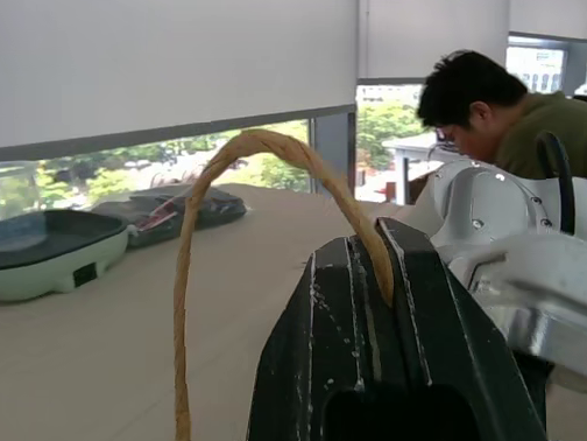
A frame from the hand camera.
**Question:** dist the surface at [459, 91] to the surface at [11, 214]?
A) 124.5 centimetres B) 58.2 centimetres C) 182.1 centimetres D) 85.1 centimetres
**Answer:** D

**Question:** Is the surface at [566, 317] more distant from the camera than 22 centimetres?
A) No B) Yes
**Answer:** A

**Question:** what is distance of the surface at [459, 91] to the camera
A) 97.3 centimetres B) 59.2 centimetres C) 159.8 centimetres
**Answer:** A

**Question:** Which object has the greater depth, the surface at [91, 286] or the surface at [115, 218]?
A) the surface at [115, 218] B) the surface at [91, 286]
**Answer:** A

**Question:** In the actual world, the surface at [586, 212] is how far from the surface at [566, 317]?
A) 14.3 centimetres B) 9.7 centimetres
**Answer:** A

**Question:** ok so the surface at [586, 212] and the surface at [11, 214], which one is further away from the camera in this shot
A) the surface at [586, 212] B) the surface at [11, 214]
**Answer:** B

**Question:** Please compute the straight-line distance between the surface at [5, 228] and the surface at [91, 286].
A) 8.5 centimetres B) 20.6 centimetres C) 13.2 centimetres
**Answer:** C

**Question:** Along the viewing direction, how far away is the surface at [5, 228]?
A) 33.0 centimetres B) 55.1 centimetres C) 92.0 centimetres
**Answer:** B

